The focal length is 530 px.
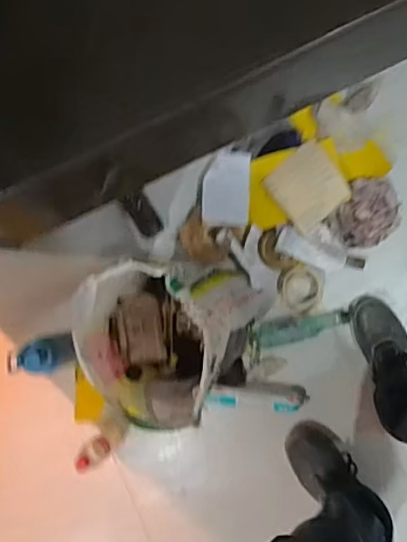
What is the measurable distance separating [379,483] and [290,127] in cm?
85.1

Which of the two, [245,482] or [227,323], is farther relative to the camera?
[245,482]

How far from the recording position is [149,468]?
1.347 metres

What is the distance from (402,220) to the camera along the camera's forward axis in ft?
4.064

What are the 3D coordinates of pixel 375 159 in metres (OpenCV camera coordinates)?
(0.410, -0.264, 1.209)

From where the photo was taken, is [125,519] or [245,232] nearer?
[245,232]

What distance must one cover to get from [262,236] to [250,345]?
0.846ft

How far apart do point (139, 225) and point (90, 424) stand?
1.618ft

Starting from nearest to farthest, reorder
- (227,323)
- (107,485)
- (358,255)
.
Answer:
(227,323) < (358,255) < (107,485)

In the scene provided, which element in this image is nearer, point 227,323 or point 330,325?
point 227,323

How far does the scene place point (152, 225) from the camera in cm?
132.4

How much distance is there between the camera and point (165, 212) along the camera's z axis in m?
1.318

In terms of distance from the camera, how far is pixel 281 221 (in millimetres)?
1248

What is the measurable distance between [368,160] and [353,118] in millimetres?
110

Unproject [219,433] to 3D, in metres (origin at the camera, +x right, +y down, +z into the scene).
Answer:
(0.045, 0.382, 1.292)

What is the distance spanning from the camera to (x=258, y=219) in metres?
1.255

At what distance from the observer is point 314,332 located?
3.927 feet

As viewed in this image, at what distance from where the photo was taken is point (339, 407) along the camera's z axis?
1265 mm

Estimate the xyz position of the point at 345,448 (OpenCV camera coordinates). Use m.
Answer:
(0.336, 0.410, 1.241)

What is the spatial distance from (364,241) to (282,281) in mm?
221

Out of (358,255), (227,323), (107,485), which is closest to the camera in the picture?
(227,323)

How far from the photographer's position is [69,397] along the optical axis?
1.333 metres

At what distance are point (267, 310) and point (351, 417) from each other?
1.048 feet
